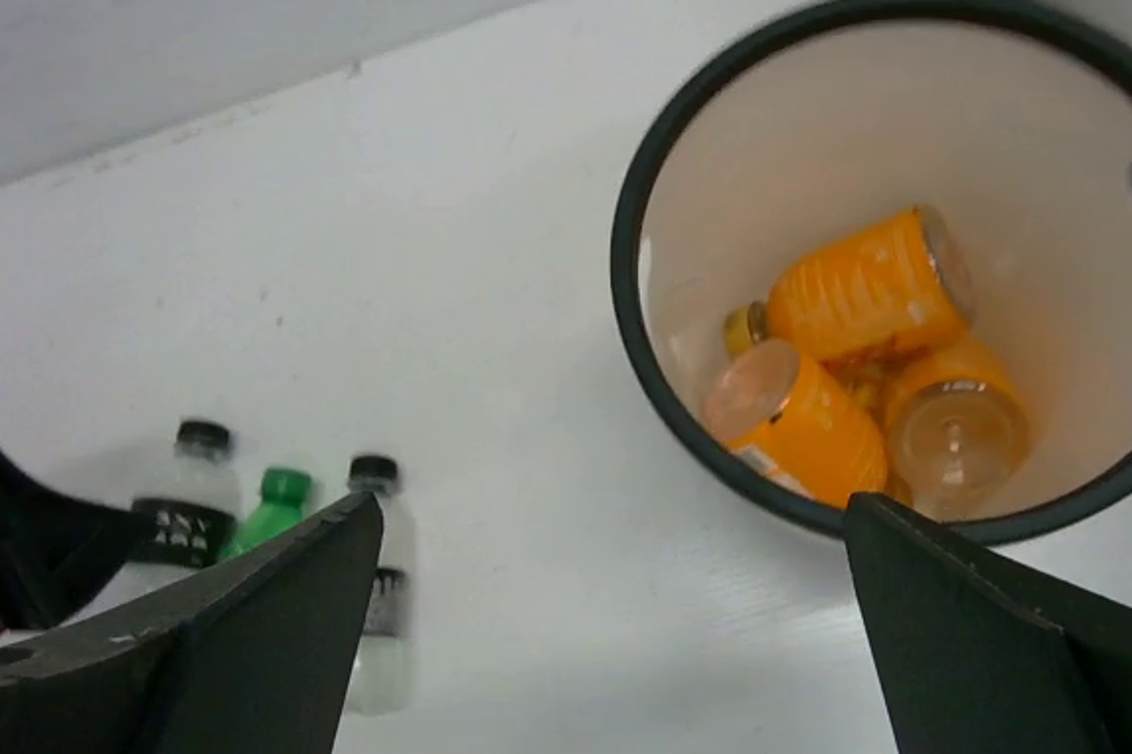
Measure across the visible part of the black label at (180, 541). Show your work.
Actual span ≈ 3.9 cm
Opposite edges: (178, 566), (185, 503)
Span in pixels = √((185 − 178)² + (566 − 503)²) = 63 px
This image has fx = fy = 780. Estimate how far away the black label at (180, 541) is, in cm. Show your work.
Depth = focal length × actual span / span in pixels = 780 × 3.9 / 63 = 48.3 cm
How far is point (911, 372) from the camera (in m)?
0.371
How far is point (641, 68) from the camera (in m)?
0.576
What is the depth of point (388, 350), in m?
0.550
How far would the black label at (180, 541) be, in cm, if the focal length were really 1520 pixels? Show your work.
Depth = focal length × actual span / span in pixels = 1520 × 3.9 / 63 = 94.1 cm
